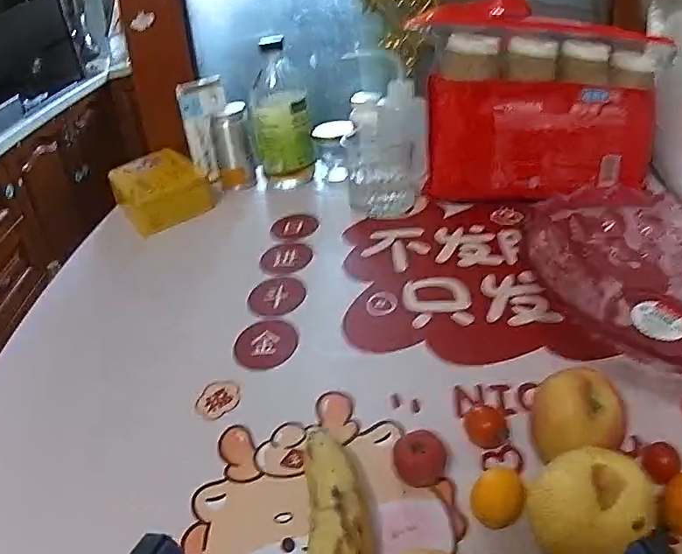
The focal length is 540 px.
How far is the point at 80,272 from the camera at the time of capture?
0.608 metres

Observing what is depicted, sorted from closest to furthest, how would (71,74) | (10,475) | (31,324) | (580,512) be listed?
(580,512) → (10,475) → (31,324) → (71,74)

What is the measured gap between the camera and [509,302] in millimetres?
462

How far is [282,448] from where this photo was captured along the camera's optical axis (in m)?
0.353

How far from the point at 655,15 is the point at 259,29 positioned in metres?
0.539

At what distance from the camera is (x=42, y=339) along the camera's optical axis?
506mm

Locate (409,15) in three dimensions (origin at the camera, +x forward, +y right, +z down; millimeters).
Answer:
(686, 84, -370)

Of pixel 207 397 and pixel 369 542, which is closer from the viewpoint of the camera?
pixel 369 542

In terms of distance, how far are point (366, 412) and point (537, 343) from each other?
0.154 metres

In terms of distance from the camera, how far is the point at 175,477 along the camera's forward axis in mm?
341

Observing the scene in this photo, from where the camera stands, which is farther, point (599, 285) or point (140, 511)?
point (599, 285)

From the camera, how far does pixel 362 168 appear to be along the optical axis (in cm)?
61.3

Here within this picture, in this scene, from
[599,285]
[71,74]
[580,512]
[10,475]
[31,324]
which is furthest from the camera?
[71,74]

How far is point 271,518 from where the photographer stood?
0.307 m

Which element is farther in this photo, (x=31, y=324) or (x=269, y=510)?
(x=31, y=324)

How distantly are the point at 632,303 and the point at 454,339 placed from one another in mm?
178

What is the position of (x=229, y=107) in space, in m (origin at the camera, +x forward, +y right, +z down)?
(0.694, -0.151, -0.233)

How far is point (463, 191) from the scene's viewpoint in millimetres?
611

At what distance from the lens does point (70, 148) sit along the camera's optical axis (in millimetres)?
1752

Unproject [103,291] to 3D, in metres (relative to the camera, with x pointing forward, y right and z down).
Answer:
(0.561, -0.264, 0.005)

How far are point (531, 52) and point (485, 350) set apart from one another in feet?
1.131

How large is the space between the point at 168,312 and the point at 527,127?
425mm

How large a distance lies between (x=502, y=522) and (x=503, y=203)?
0.430 metres
